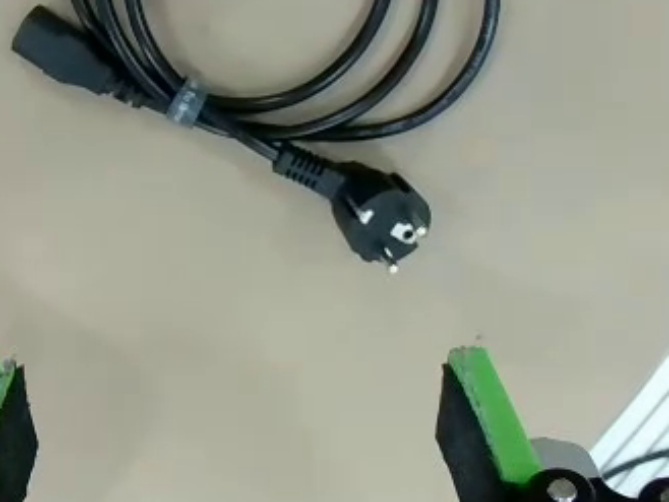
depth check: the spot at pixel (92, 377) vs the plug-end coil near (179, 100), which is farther the spot at pixel (92, 377)
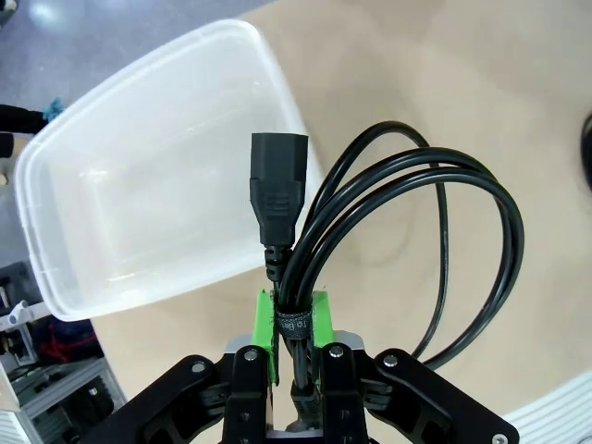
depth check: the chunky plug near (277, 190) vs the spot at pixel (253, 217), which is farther the spot at pixel (253, 217)
